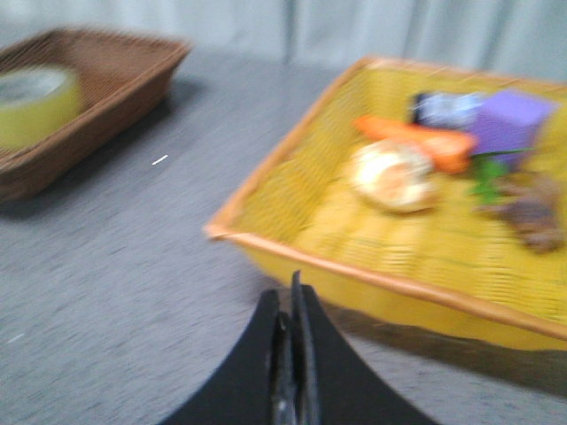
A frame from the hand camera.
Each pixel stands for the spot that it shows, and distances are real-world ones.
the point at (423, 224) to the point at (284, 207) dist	5.2 inches
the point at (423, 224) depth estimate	15.9 inches
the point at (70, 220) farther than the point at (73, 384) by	5.2 inches
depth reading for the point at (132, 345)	12.4 inches
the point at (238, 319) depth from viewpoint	13.1 inches
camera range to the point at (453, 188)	17.8 inches
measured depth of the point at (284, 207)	14.9 inches
